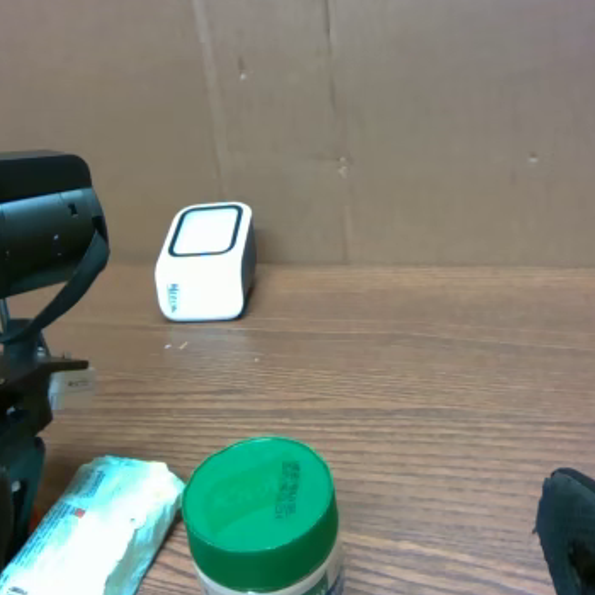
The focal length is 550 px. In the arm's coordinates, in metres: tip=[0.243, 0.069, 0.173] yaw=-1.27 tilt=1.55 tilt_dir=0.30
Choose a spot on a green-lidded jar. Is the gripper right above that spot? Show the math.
Green-lidded jar: at (260, 509)
Going straight down, the gripper lands: below the image
Gap right in the image ≈ -0.021 m
Gap up in the image ≈ 0.094 m
Image right, in the arm's axes = (cos(yaw), sin(yaw)) = (cos(-1.27), sin(-1.27)) = (0.296, -0.955)
Image up, in the arm's axes = (-sin(yaw), cos(yaw)) = (0.955, 0.296)
Move = gap right · image right + gap up · image up = -0.021 · (0.296, -0.955) + 0.094 · (0.955, 0.296) = (0.084, 0.048) m
New position = tip + move = (0.243, 0.069) + (0.084, 0.048) = (0.327, 0.117) m
Distance to move = √(0.084² + 0.048²) = 0.097 m
Lined up (within 0.02 m)? 0.097 ≥ 0.02, so no
